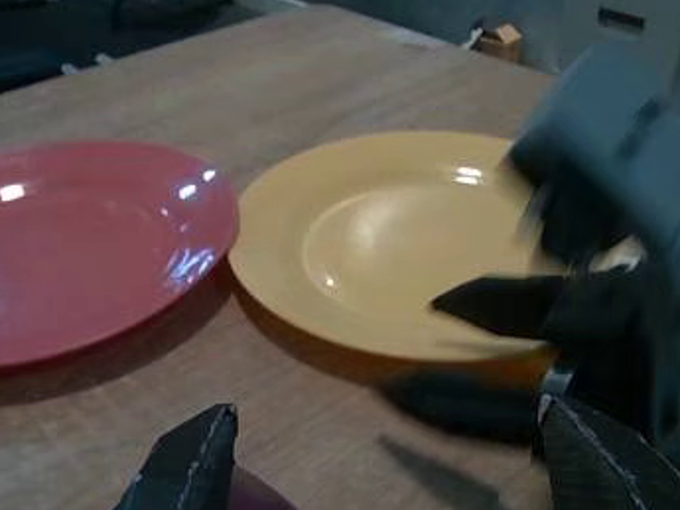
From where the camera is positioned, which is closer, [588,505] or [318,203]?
[588,505]

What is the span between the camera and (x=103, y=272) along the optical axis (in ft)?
1.346

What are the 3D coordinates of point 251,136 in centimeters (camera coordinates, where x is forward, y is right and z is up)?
(56.1, -6.0, 8.0)

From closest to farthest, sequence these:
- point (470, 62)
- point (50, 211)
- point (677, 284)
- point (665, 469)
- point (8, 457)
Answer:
point (665, 469)
point (677, 284)
point (8, 457)
point (50, 211)
point (470, 62)

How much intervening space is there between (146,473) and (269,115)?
0.520 m

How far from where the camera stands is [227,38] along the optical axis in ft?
2.424

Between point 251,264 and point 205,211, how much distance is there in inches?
2.19

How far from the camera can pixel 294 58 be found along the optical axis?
0.691 m

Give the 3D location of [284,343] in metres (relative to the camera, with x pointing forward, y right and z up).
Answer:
(0.369, -0.025, -0.040)

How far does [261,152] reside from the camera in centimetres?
54.0

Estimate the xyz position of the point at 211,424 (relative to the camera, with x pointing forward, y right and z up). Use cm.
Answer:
(9.9, -1.6, -2.1)

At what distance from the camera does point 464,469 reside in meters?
0.305

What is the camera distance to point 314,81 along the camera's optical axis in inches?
25.49

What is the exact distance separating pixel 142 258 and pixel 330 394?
0.447ft

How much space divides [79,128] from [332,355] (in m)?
0.311

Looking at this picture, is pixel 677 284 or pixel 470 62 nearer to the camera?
pixel 677 284

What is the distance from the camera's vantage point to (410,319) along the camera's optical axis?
0.378 metres

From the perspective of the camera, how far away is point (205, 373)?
13.93 inches

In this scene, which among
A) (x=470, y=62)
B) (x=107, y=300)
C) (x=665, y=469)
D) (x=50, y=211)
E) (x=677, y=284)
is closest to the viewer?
(x=665, y=469)

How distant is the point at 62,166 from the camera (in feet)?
1.620

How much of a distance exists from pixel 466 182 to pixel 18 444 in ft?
0.942

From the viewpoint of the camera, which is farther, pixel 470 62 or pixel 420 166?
pixel 470 62

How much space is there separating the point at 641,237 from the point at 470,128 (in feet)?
1.185
